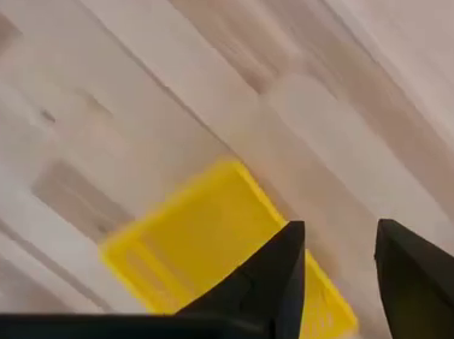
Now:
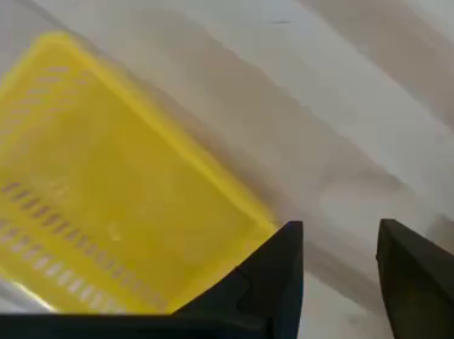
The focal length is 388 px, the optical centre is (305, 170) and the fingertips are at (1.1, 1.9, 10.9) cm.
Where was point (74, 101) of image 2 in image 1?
[214, 187]
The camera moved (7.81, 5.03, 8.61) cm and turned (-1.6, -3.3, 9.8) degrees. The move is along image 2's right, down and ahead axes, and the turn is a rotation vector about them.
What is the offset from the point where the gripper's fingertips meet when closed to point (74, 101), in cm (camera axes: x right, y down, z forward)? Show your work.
Same point in image 1: (214, 187)
Lens distortion: small
Without the rotation = (214, 187) rotated by (1.6, 3.3, -9.8) degrees = (241, 189)
Parallax in x = 241 - 74 = 167 px
Pixels from centre = 241 - 305 = -64 px
Depth = (focal length × move right - pixels from centre × move ahead) / parallax = (388 × 7.81 - (-64) × 8.61) / 167 = (3030.28 - (-551.04)) / 167 = 3581.32 / 167 = 21.4 cm
Right of the camera ≈ -12.9 cm
Down from the camera ≈ -3.8 cm
From the fingertips = (right, down, depth) - fingertips = (-12.9, -3.8, 21.4) - (1.1, 1.9, 10.9) = (-14.0, -5.7, 10.5) cm
If I closed now, would that point be between the fingertips? no
